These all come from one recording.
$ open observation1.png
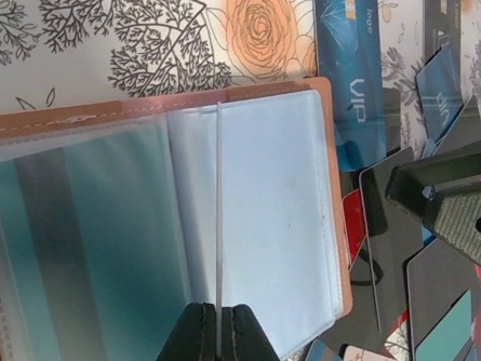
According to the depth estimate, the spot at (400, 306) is 261 mm from the camera.
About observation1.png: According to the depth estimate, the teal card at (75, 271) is 113 mm from the camera.
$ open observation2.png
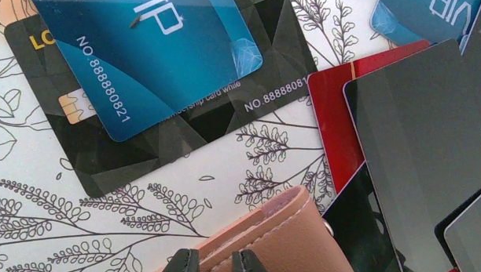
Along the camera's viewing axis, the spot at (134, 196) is 100 mm out.
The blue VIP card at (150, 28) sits 100 mm from the camera.
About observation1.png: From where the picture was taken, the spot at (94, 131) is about 117 mm away.
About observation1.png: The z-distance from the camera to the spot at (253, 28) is 174 mm.
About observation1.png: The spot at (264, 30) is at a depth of 178 mm.
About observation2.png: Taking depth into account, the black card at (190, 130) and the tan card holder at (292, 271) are 52 mm apart.
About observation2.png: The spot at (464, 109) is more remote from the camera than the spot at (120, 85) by 47 mm.
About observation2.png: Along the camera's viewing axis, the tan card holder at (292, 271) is 101 mm out.
